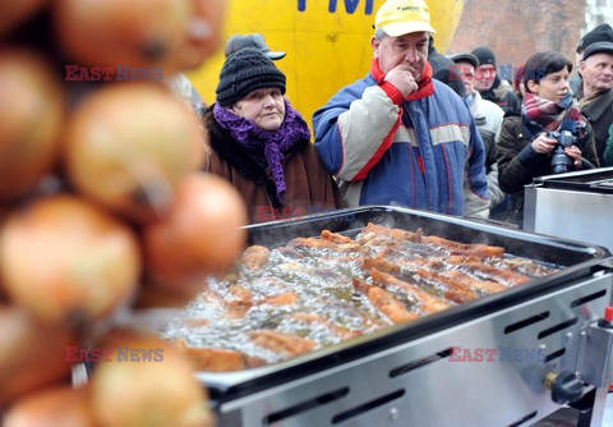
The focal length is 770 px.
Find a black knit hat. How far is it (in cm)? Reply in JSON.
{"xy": [247, 76], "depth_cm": 260.7}
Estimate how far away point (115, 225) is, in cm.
122.4
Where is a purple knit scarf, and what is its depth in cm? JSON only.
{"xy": [266, 138], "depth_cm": 264.5}
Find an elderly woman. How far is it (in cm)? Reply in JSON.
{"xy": [264, 143], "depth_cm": 265.8}
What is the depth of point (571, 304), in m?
1.867
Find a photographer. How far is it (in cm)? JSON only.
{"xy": [543, 131], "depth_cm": 334.2}
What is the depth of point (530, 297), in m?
1.821
